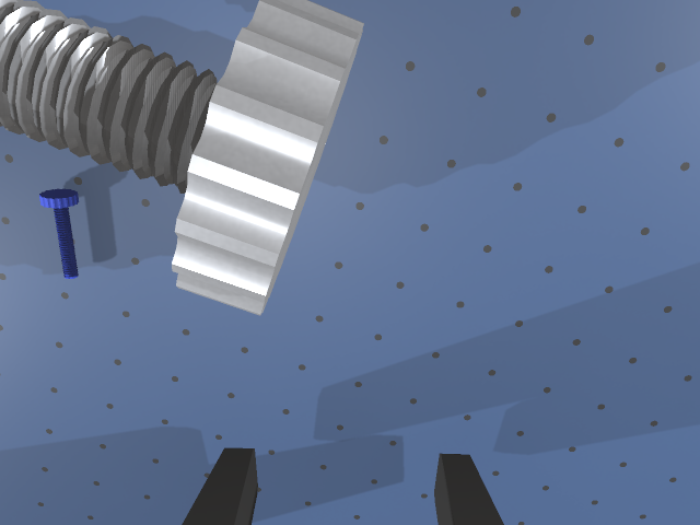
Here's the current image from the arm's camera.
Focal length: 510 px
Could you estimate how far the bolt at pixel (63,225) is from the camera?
Looks like 11.0 centimeters.
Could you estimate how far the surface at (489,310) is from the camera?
Looks like 11.9 centimeters.
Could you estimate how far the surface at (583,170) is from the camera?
Looks like 10.5 centimeters.
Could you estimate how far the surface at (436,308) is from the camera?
Looks like 12.0 centimeters.
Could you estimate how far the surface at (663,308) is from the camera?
Looks like 11.7 centimeters.
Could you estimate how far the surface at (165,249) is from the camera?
Looks like 11.7 centimeters.
